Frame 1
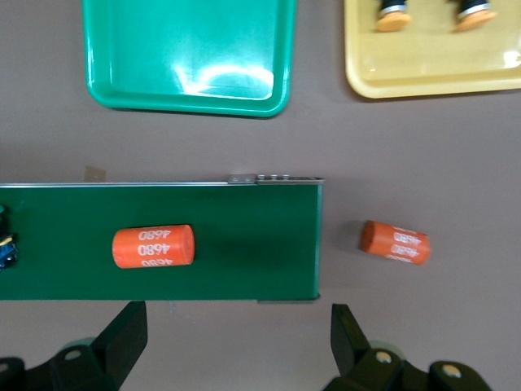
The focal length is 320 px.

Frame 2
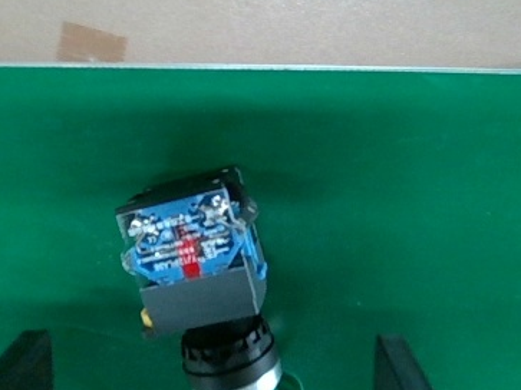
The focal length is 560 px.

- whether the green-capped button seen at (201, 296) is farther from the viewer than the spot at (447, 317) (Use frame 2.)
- No.
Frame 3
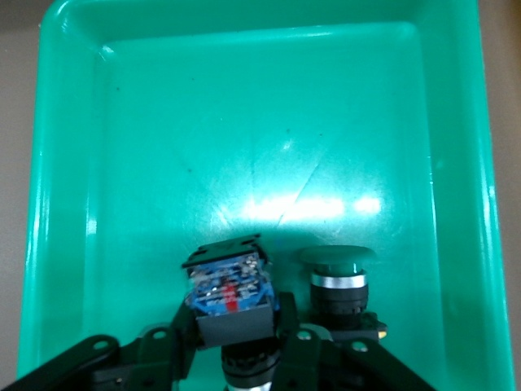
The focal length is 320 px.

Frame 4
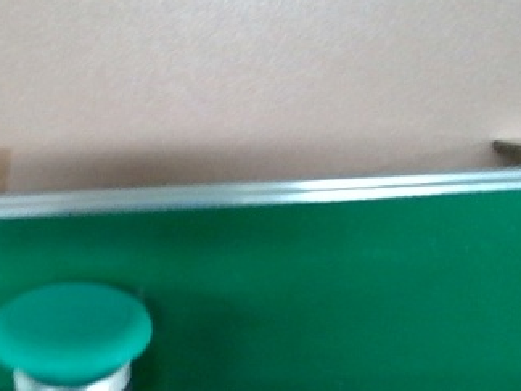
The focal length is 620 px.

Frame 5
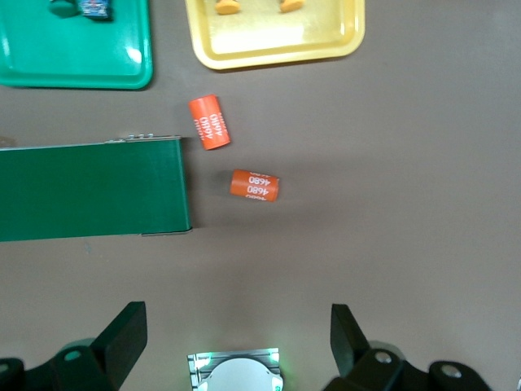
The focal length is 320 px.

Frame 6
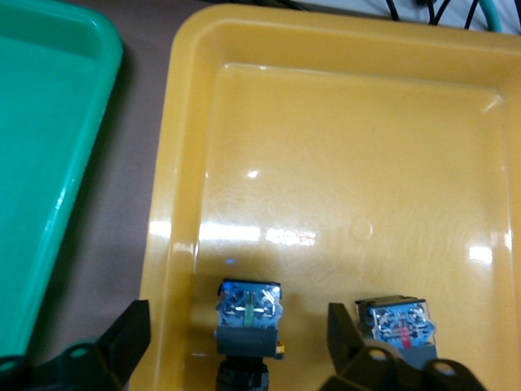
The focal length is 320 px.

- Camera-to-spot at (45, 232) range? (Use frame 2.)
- 18.0 cm.
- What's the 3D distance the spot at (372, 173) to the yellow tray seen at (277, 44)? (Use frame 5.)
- 27.8 cm.
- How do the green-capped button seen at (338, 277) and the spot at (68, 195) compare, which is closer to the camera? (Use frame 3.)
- The green-capped button seen at (338, 277).
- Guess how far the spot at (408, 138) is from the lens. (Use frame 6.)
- 22.6 cm.
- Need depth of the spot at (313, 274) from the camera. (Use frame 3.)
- 16.4 cm.
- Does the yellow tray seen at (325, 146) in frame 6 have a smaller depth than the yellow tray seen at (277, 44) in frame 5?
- Yes.
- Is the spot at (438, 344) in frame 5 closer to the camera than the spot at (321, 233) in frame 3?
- No.
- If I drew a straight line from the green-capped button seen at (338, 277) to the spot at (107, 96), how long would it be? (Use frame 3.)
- 18.2 cm.
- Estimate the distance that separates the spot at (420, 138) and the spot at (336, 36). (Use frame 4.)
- 4.7 cm.
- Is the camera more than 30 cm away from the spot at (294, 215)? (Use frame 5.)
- Yes.
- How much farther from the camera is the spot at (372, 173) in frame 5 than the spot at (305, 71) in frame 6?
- 34.9 cm.
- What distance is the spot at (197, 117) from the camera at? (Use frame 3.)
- 20.0 cm.
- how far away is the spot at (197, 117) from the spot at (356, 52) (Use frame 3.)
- 10.8 cm.
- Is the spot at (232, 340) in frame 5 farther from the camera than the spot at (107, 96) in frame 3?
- Yes.
